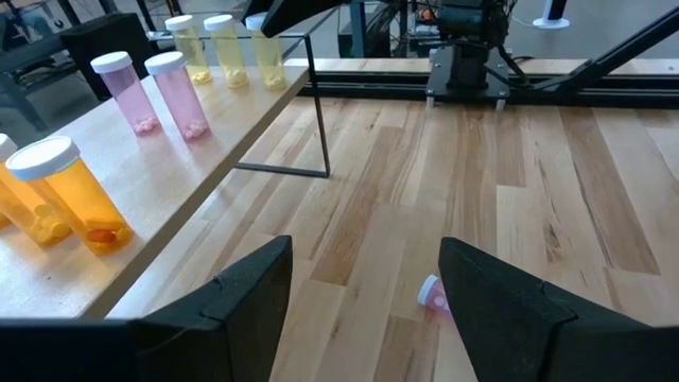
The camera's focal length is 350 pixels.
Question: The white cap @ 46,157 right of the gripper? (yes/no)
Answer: no

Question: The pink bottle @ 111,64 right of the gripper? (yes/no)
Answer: no

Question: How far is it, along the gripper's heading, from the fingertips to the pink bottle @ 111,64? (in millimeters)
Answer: 174 mm

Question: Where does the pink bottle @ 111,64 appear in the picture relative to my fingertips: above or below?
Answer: above

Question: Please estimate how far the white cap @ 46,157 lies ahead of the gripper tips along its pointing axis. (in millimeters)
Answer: 50 mm

